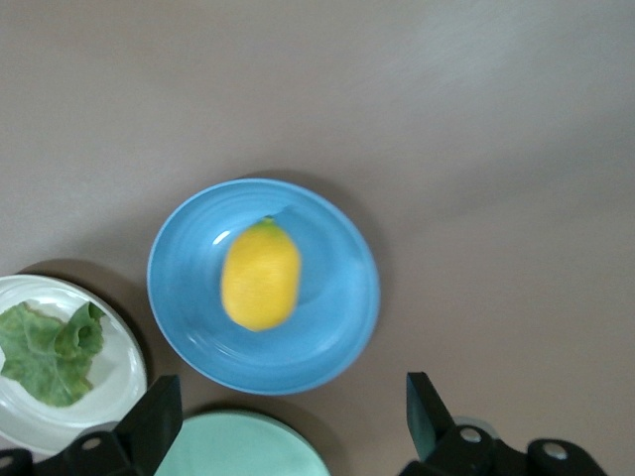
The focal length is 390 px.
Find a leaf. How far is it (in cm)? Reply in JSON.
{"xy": [50, 352], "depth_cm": 36.4}
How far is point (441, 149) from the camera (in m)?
0.31
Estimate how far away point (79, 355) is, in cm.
36.9
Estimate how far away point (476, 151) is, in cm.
30.8
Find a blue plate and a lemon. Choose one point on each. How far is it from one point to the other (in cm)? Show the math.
Blue plate: pixel (292, 357), depth ≈ 36.4 cm
Lemon: pixel (261, 268), depth ≈ 29.6 cm
Offset in the image plane ≈ 9.2 cm
Depth offset = 36.4 − 29.6 = 6.8 cm
Straight-line distance = √(offset in the image plane² + depth offset²) = √(9.2² + 6.8²) = 11.4 cm
